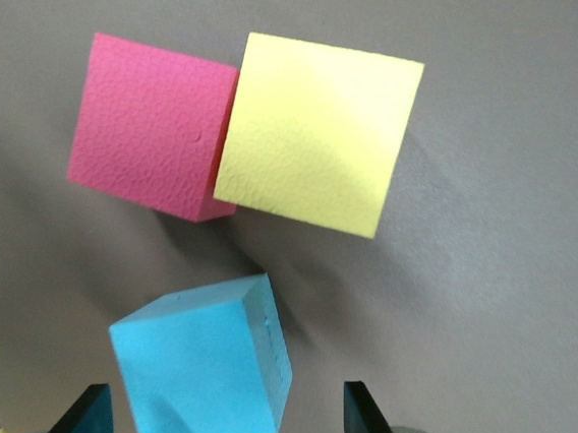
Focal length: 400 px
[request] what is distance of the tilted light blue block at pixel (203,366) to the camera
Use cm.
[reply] 15.5
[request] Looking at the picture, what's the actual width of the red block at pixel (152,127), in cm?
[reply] 5.9
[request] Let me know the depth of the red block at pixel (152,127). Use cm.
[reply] 15.0
